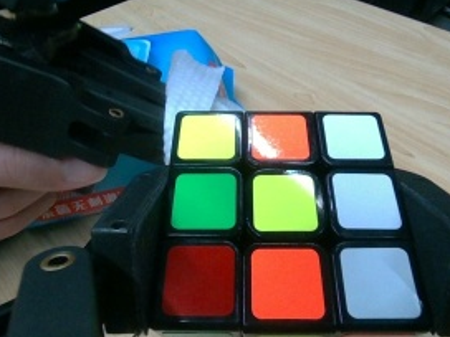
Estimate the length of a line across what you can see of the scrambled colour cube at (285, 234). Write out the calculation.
Actual size: about 5.2 cm
Edge pixels: (166, 234), (409, 234)
Size in the image = 409 - 166 = 243 px
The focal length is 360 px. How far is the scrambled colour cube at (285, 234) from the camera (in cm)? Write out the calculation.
Distance = focal length * actual size / size in the image = 360 * 5.2 / 243 = 7.7 cm
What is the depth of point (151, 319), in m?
0.072
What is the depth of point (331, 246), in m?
0.073
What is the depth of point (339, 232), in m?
0.073
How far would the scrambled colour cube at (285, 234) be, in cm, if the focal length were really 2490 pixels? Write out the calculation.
Distance = focal length * actual size / size in the image = 2490 * 5.2 / 243 = 53.3 cm
